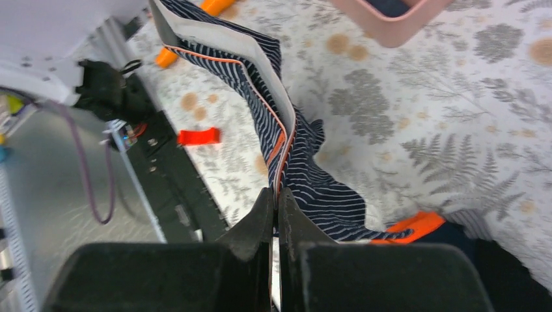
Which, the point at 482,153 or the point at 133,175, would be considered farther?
the point at 133,175

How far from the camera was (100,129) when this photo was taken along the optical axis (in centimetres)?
63.0

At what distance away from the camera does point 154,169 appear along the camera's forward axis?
553 mm

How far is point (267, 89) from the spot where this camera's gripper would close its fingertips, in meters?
0.086

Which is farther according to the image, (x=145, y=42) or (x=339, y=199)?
(x=145, y=42)

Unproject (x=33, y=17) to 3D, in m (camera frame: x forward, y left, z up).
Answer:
(0.622, 0.547, 0.317)

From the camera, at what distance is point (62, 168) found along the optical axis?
0.647m

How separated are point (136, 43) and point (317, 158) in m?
0.518

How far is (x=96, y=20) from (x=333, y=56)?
618mm

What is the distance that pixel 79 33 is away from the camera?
2.293 ft

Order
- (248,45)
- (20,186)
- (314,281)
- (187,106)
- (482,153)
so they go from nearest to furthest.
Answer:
1. (314,281)
2. (248,45)
3. (482,153)
4. (187,106)
5. (20,186)

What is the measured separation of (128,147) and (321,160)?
0.411 metres

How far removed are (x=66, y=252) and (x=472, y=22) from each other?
0.859 metres

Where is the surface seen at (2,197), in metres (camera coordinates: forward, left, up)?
(0.697, 0.690, -0.095)

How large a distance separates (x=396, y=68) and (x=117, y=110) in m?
0.485

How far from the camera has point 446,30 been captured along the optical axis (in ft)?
1.400

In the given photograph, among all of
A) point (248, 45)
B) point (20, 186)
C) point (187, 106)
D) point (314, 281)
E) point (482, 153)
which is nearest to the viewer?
point (314, 281)

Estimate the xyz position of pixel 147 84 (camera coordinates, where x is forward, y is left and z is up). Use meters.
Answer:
(0.613, 0.287, 0.164)

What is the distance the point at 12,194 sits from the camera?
27.11 inches

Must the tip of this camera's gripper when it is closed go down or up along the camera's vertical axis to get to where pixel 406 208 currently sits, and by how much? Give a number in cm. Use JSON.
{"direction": "down", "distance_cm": 5.2}

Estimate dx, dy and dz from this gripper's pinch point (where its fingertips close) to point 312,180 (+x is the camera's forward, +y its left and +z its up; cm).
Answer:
(5.9, -2.5, 0.3)

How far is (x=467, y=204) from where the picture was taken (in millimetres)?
373

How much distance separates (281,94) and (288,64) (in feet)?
1.103

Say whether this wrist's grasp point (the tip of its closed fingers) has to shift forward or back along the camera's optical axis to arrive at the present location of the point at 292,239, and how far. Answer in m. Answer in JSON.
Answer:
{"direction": "back", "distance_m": 0.071}

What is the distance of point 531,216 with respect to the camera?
13.72 inches

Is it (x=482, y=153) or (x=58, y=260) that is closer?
(x=482, y=153)

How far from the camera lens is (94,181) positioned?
0.605 metres
